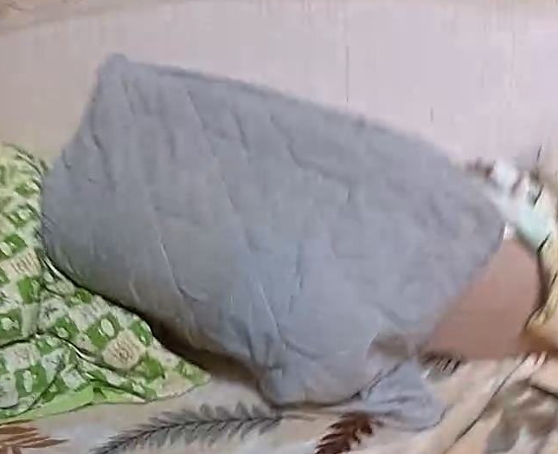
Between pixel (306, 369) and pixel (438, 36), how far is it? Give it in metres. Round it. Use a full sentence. The distance of pixel (438, 36) from pixel (306, 369) is about 0.63 metres.
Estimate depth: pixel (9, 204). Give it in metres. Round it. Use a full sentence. In camera coordinates, pixel (9, 204) has a depth of 0.70 metres.
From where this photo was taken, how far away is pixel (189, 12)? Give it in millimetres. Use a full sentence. In this image, the depth of pixel (189, 12) is roughly 895 millimetres.
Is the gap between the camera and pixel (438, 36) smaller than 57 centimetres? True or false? false
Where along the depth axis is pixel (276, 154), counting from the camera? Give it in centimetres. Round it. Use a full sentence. Relative to the camera, pixel (276, 154) sits at a depth of 67 centimetres.
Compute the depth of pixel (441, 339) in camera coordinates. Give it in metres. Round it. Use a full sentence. Along the camera's viewing axis, pixel (441, 339) is 0.69 metres out.
